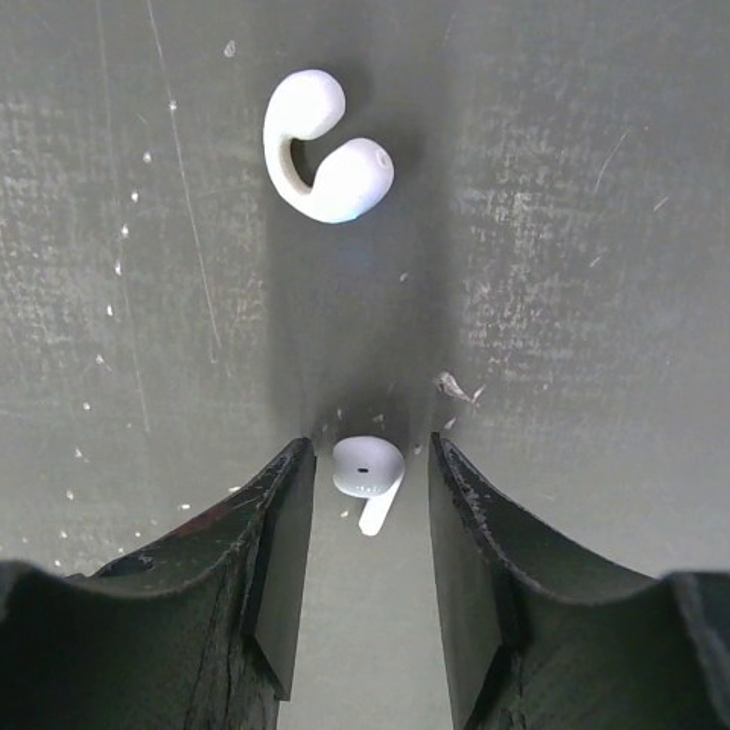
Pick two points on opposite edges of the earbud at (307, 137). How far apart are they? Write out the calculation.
True size: about 2.7 cm
Endpoints: (275, 90), (360, 213)
Size in the image = sqrt((360 - 275)^2 + (213 - 90)^2) = 150 px
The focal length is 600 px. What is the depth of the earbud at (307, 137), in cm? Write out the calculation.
Depth = focal length * true size / size in the image = 600 * 2.7 / 150 = 10.8 cm
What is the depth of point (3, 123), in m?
0.118
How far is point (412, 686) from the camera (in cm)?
20.3
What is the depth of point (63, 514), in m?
0.165
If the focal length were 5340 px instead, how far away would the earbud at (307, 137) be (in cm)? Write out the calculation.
Depth = focal length * true size / size in the image = 5340 * 2.7 / 150 = 96.1 cm
